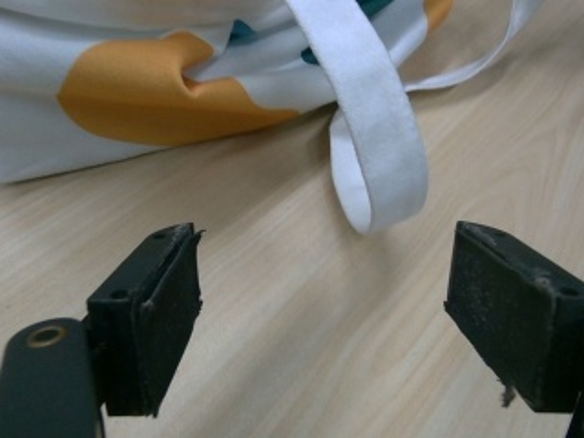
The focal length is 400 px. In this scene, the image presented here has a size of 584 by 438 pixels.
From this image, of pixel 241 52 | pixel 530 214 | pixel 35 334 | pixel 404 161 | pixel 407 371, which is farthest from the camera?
pixel 530 214

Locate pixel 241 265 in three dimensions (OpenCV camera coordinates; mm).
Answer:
(-21, 20, 170)

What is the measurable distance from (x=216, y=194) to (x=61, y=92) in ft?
0.247

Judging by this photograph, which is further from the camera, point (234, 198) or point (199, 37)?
point (234, 198)

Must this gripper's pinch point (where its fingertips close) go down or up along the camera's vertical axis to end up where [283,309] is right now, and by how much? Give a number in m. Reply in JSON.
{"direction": "down", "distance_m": 0.029}

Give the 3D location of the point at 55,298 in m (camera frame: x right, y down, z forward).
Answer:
(-0.091, 0.031, 0.152)

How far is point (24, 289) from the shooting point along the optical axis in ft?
0.502

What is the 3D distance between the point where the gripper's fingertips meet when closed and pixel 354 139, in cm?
3.4

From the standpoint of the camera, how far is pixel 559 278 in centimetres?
7.0

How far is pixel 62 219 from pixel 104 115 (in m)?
0.050

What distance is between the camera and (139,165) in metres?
0.197

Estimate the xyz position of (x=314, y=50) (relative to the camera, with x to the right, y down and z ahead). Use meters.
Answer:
(0.007, -0.051, 0.118)

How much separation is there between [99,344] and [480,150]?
22.9cm

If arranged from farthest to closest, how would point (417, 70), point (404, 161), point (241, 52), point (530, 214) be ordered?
point (417, 70) > point (530, 214) > point (241, 52) > point (404, 161)

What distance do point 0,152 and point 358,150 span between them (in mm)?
150

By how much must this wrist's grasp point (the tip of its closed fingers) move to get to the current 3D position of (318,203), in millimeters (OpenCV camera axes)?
(3, -15, 82)

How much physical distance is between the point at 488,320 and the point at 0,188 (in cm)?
20.2

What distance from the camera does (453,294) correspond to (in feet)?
0.313

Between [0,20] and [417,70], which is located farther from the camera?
[417,70]

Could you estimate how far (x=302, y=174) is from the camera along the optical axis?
0.206 metres

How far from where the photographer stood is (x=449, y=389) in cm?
15.0

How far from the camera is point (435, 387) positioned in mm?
149

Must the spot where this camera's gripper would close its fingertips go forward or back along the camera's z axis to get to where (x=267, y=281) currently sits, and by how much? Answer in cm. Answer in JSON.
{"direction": "forward", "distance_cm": 5.3}

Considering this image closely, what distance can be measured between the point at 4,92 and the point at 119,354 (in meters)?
0.131

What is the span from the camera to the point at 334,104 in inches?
9.55

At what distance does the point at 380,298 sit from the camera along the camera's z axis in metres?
0.169

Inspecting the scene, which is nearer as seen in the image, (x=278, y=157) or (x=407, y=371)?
(x=407, y=371)
